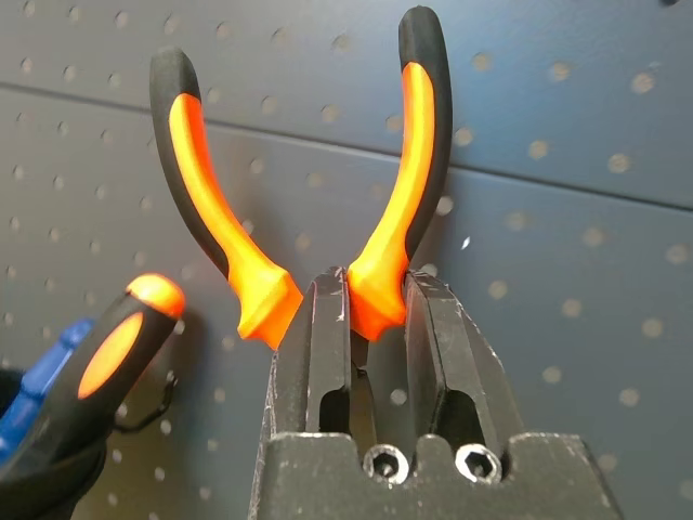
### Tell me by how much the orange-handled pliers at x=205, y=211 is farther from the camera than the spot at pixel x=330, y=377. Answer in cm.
4

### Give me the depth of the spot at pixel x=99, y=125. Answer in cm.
20

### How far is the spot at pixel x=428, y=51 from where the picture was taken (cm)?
12

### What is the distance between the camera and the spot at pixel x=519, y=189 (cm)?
15

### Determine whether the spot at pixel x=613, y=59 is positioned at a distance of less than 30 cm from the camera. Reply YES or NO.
YES.

